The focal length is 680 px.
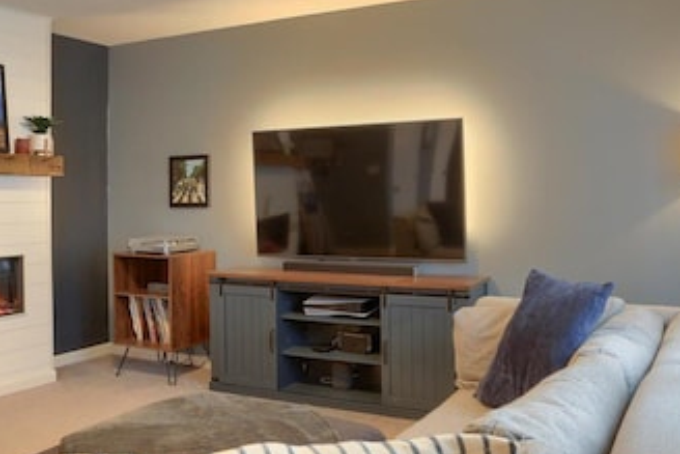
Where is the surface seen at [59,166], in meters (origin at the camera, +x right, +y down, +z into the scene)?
(-1.96, -0.43, 4.71)

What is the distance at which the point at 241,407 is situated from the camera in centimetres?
222

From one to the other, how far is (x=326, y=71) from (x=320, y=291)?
1.52 meters

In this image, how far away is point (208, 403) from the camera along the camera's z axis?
7.52ft

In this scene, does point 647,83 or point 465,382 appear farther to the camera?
point 647,83

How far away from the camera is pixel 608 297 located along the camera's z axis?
2590mm

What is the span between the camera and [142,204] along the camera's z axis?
5.48 meters

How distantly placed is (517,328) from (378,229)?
1877mm

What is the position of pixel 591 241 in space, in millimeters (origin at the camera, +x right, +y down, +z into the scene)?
(1442, 75, 3885)

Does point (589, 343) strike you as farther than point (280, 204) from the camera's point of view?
No

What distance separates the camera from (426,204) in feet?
13.9

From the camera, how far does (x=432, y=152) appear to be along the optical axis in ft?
13.8

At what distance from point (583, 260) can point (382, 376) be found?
4.40 feet

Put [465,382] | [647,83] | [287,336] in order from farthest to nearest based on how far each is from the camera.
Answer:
[287,336] > [647,83] > [465,382]

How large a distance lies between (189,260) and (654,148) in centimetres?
311

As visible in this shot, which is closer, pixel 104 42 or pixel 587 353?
pixel 587 353

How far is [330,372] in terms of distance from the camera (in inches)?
176

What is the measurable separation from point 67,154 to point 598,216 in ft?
12.7

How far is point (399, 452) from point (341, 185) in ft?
11.8

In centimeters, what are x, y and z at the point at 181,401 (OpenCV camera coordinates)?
(-53, 58, 236)

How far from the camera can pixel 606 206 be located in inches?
151

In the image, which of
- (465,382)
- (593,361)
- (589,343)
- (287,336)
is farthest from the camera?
(287,336)

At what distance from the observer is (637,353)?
2.13 m
